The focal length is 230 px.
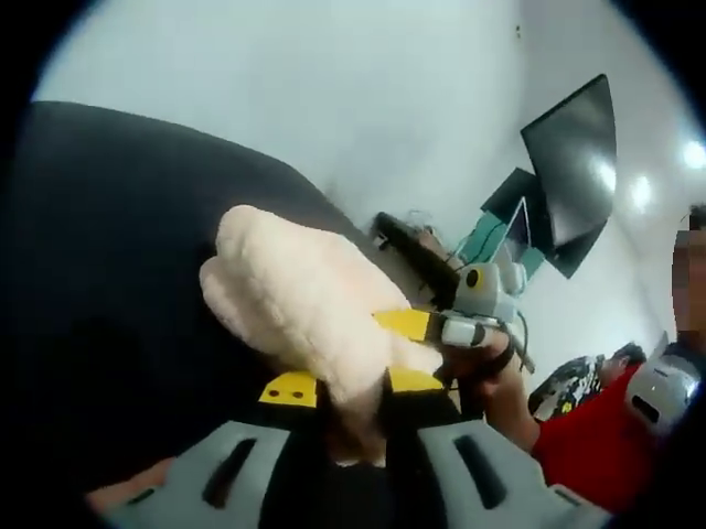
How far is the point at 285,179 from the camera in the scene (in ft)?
1.682

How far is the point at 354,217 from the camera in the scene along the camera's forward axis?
112.5cm

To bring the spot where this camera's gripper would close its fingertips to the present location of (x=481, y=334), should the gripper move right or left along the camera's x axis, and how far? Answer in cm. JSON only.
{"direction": "right", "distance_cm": 12.9}

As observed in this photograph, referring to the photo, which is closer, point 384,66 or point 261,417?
point 261,417

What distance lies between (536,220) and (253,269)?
0.865m

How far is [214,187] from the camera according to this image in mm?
263

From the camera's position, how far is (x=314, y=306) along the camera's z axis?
0.369ft

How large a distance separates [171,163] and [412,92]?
32.65 inches

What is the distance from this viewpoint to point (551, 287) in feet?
3.006

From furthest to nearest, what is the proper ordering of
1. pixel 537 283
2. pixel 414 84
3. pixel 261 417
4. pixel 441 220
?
pixel 441 220
pixel 537 283
pixel 414 84
pixel 261 417

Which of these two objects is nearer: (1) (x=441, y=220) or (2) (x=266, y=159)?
(2) (x=266, y=159)

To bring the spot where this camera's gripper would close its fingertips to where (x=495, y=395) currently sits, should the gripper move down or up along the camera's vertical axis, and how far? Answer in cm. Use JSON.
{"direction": "down", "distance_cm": 12.9}

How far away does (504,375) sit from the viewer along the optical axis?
0.810ft

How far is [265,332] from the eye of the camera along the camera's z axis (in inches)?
4.80

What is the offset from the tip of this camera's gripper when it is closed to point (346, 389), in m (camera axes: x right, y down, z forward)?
(-0.003, 0.009, -0.024)

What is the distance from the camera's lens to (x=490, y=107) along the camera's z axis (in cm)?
101.8

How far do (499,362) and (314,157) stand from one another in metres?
0.748

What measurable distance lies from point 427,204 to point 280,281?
57.13 inches

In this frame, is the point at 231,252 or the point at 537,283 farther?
the point at 537,283

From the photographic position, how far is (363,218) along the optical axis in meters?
1.176

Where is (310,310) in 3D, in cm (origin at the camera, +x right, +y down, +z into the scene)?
(-2.3, 2.2, 11.1)

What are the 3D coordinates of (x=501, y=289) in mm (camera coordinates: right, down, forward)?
(177, 30, 249)

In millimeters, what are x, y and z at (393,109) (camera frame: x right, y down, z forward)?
(131, -574, 719)

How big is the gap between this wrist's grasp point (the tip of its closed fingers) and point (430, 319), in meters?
0.113

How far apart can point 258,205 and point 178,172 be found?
0.132 meters

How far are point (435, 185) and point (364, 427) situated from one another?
1.433 metres

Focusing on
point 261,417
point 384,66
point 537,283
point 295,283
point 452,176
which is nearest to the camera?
point 261,417
